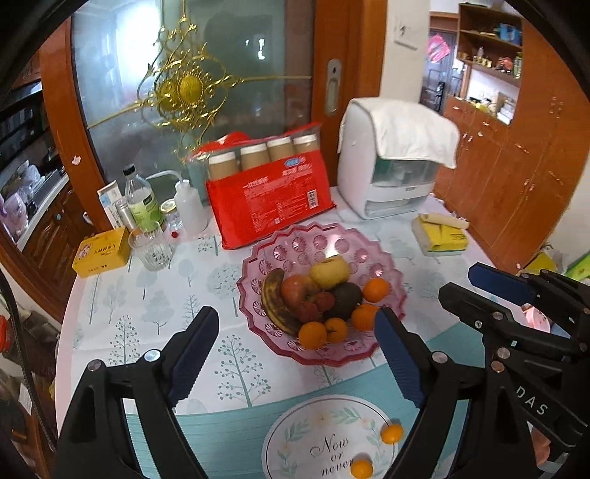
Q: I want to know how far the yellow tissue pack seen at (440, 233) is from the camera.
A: Approximately 0.462 m.
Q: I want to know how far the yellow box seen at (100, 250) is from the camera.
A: Approximately 0.422 m.
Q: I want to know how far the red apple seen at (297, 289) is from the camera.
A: Approximately 0.353 m.
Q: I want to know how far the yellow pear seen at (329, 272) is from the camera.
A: Approximately 0.376 m.
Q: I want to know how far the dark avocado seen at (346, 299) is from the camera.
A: Approximately 0.352 m.
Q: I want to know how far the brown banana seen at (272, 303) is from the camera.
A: Approximately 0.336 m.
